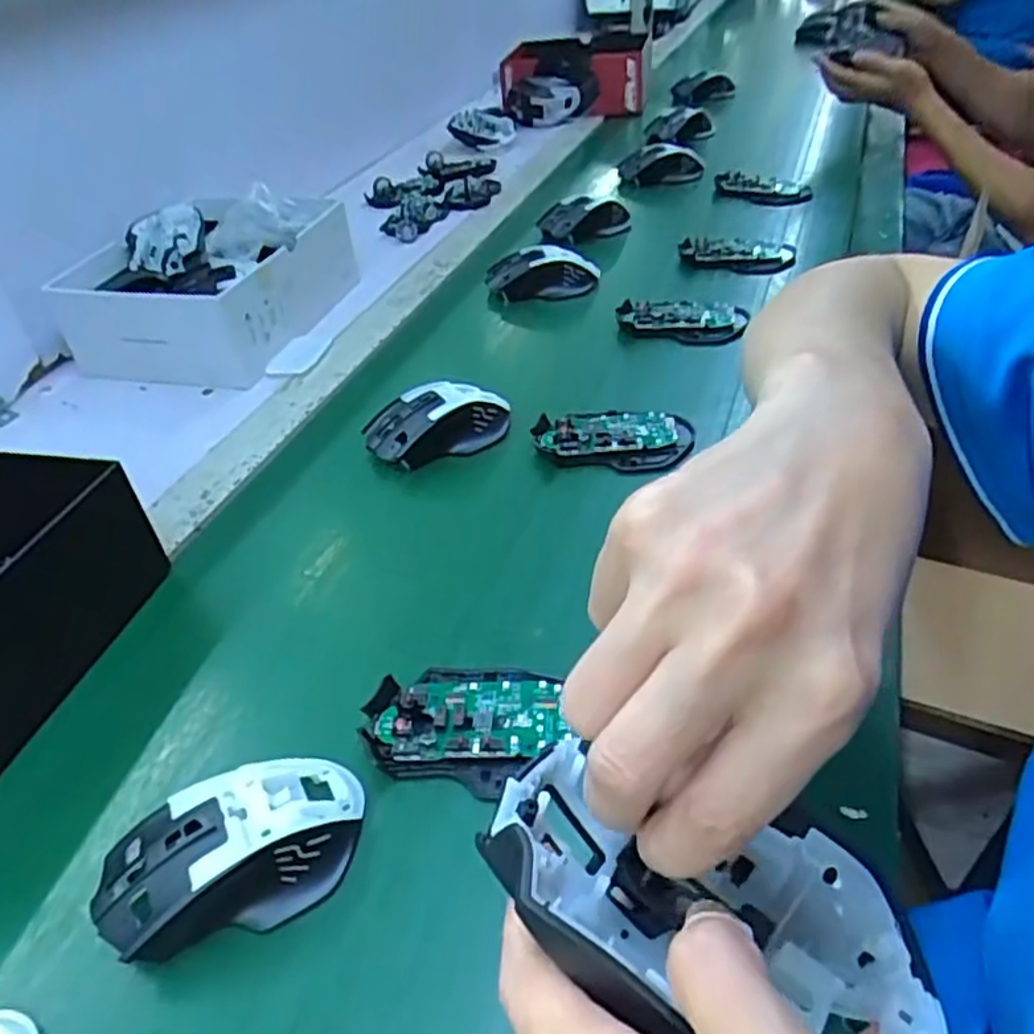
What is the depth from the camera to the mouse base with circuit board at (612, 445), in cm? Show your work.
Opposite edges: (531, 436), (695, 440)
True span across the view ≈ 12.1 cm
Span in the image = √((695 − 531)² + (440 − 436)²) = 164 px
Focal length ≈ 800 px
Depth = focal length × true span ÷ span in the image = 800 × 12.1 ÷ 164 = 59.0 cm
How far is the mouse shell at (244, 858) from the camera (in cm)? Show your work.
Opposite edges: (90, 913), (365, 805)
True span across the view ≈ 12.9 cm
Span in the image = √((365 − 90)² + (913 − 805)²) = 295 px
Depth = focal length × true span ÷ span in the image = 800 × 12.9 ÷ 295 = 35.0 cm
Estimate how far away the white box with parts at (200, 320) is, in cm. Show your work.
Opposite edges: (76, 365), (350, 230)
True span across the view ≈ 31.0 cm
Span in the image = √((350 − 76)² + (365 − 230)²) = 305 px
Depth = focal length × true span ÷ span in the image = 800 × 31.0 ÷ 305 = 81.3 cm
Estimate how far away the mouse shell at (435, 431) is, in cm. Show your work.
Opposite edges: (364, 442), (510, 405)
True span across the view ≈ 11.5 cm
Span in the image = √((510 − 364)² + (442 − 405)²) = 151 px
Depth = focal length × true span ÷ span in the image = 800 × 11.5 ÷ 151 = 60.9 cm
